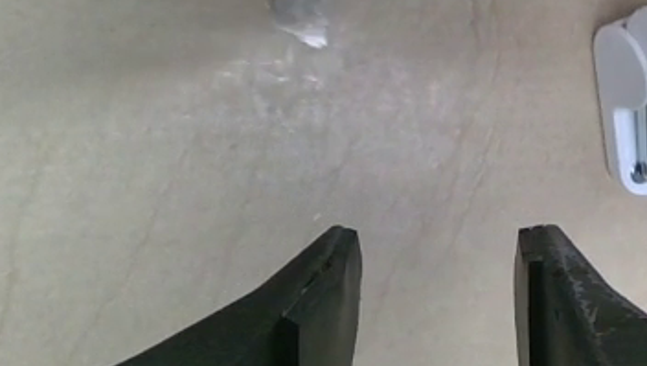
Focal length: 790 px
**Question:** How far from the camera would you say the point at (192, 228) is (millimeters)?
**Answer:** 212 mm

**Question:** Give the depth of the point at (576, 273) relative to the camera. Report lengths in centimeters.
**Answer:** 11.2 cm

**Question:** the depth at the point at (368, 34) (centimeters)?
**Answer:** 20.1 cm

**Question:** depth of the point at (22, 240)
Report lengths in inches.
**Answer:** 7.9 in

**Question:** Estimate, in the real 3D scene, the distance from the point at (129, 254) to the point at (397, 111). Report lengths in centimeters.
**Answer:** 7.6 cm

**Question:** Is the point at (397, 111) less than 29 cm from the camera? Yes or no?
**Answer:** Yes

